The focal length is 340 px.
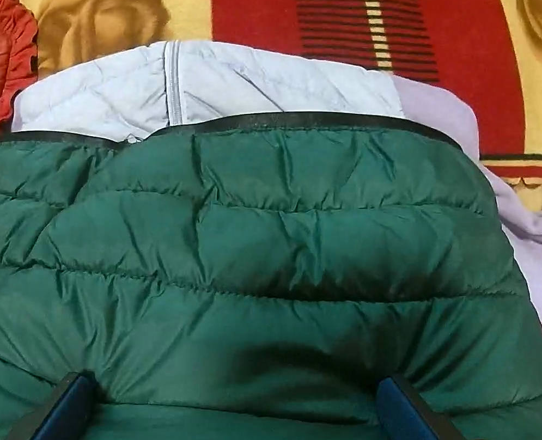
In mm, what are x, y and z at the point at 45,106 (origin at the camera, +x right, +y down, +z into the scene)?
(-198, -115, 246)

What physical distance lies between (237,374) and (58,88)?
0.958 feet

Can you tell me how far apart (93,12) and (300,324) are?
351 millimetres

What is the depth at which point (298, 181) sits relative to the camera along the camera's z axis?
0.463 feet

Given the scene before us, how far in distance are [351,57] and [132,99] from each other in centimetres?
17.3

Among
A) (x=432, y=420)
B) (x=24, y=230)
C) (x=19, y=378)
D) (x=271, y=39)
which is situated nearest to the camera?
(x=432, y=420)

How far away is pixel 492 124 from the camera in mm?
238

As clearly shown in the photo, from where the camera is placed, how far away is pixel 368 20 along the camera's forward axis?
0.781 ft

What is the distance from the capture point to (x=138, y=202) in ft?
0.42

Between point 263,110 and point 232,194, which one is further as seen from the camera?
point 263,110

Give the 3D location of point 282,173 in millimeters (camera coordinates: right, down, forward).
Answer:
(5, -20, 144)

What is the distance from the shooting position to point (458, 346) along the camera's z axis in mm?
101

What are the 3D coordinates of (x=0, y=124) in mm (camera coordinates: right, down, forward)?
(-270, -116, 257)

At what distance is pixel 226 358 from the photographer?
0.10 meters

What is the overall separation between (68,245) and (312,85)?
7.41 inches

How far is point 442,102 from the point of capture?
22.3 centimetres

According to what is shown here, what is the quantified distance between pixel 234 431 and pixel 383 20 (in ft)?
0.97

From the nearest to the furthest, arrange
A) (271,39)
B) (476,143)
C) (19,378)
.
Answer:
(19,378)
(476,143)
(271,39)

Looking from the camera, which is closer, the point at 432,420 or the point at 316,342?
the point at 432,420

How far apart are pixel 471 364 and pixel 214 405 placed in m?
0.09

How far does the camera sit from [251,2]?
247 mm

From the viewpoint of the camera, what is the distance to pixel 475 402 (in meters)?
0.09

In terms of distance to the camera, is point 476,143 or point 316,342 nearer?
point 316,342
